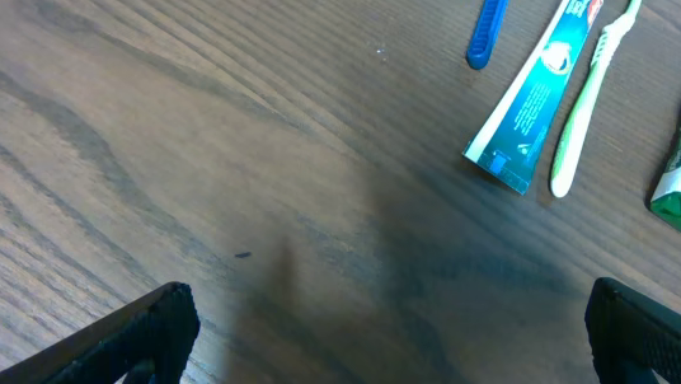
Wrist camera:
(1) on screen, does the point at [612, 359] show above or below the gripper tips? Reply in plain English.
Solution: The point at [612, 359] appears below the gripper tips in the image.
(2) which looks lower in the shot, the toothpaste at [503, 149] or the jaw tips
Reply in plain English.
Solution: In the shot, the jaw tips appear lower than the toothpaste at [503, 149].
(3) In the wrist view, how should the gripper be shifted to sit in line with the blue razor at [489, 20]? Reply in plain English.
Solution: The in-plane displacement between the gripper axis and the blue razor at [489, 20] amounts to 5.9 centimeters right and 3.9 centimeters up.
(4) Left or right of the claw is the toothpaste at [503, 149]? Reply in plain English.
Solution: From the hand's current position, the toothpaste at [503, 149] is to the right.
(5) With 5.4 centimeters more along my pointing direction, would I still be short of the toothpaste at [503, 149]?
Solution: Yes.
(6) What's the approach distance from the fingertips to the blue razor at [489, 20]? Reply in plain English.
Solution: Projected onto the approach axis, the distance from the fingertips to the blue razor at [489, 20] comes to 16.5 centimeters.
